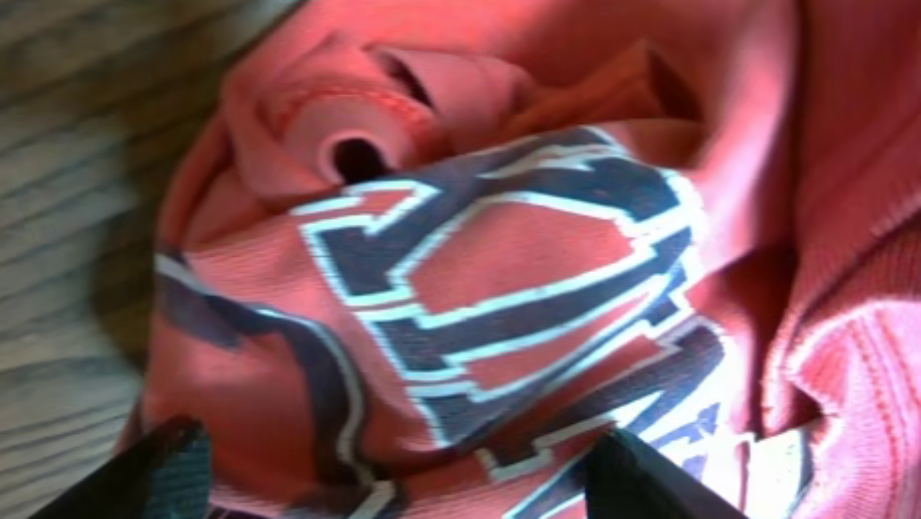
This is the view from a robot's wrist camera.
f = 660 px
### what's the in-plane offset to the cloth at 588,198 from the tool tip's line
(in millimetres)
25 mm right, then 37 mm up

### How far does the hand need to go straight ahead to be even with the cloth at 588,198 in millimetres?
~9 mm

